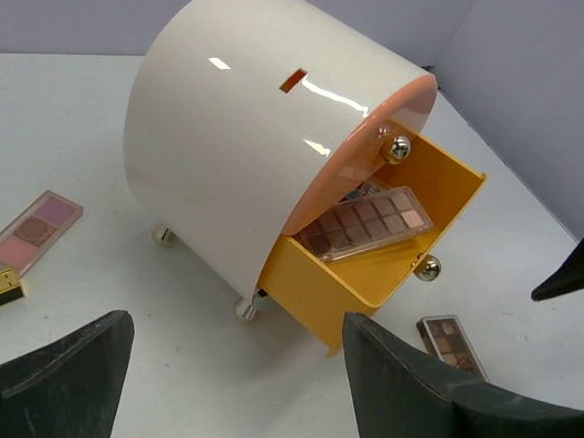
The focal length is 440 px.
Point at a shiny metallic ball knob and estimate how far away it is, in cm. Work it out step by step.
Pixel: (395, 151)
Endpoints: (385, 160), (407, 138)
Size in pixels = √((407 - 385)² + (160 - 138)²) = 31 px
Real size ≈ 2.2 cm
Distance from the camera = focal length × real size / size in pixels = 440 × 2.2 / 31 = 31.2 cm
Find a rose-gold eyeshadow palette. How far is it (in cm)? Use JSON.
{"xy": [372, 222], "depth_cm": 41.5}
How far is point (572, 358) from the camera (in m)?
0.536
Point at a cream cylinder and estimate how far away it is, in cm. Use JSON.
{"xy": [265, 106], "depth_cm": 29.2}
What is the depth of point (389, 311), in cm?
51.0
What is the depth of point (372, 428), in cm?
11.3
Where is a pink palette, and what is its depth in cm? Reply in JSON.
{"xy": [42, 223], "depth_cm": 45.9}
